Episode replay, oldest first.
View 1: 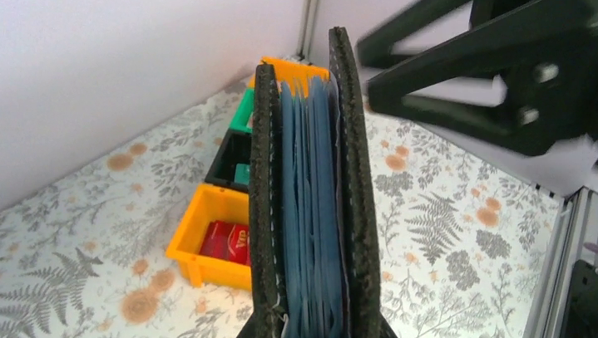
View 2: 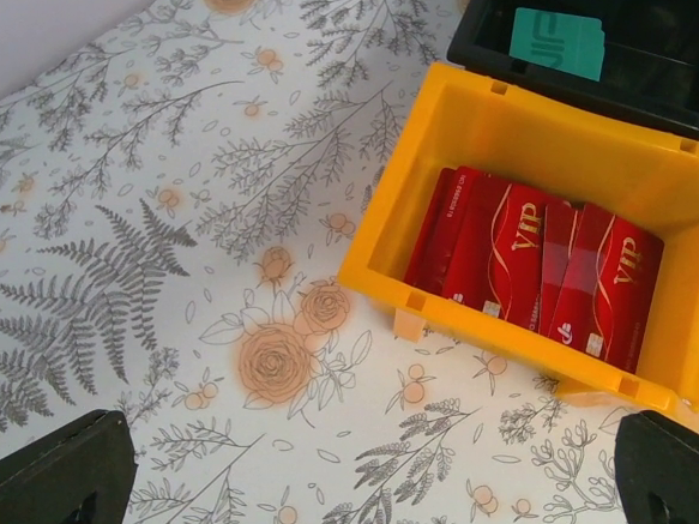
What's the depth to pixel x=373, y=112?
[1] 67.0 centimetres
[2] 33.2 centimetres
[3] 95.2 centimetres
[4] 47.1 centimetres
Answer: 2
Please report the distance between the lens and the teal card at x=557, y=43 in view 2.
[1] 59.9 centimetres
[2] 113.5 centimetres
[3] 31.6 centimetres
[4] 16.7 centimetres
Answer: 3
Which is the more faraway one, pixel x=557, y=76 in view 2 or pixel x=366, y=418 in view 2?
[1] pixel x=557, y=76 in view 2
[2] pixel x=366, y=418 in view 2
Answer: 2
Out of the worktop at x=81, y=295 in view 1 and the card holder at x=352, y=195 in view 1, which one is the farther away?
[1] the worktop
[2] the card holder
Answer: 1
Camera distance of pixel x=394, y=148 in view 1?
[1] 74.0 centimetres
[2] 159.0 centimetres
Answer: 1
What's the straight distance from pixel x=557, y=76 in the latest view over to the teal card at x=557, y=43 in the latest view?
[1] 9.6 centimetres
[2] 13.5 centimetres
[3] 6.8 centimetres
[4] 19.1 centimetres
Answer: 1
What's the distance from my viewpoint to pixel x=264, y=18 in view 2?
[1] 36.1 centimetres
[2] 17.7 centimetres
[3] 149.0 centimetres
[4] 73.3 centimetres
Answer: 1
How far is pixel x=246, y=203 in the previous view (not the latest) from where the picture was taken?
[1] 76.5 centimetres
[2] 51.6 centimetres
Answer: 2
